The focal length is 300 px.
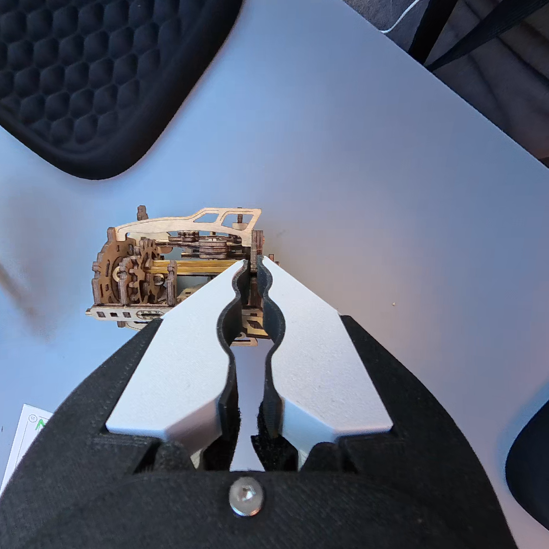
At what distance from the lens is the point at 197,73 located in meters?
0.198

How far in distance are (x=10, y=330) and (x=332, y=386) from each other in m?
0.251

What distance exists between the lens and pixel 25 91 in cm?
18.3

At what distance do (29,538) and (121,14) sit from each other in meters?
0.249

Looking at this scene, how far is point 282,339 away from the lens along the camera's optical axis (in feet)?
0.287

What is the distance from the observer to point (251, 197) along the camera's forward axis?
0.210 metres

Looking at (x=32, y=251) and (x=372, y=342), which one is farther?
(x=32, y=251)

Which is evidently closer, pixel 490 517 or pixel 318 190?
pixel 490 517

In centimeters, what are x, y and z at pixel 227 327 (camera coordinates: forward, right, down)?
(9.7, -1.6, 1.8)

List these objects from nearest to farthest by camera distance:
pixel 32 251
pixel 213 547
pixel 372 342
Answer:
pixel 213 547 < pixel 372 342 < pixel 32 251

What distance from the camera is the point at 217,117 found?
206mm

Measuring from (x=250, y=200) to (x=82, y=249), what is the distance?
126 mm

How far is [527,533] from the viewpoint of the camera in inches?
9.12

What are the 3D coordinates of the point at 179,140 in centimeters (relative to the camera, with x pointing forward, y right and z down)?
(20.6, -6.5, -9.2)

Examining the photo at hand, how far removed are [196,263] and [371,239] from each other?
126mm

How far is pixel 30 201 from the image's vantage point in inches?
8.04

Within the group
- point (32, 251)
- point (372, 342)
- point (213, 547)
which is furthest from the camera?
point (32, 251)

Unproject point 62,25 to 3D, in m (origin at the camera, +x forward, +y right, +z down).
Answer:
(0.182, -0.130, -0.152)

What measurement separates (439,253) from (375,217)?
2.03 inches

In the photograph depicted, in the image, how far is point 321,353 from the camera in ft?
0.270

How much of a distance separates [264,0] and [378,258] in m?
0.185

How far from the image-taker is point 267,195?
0.211 m
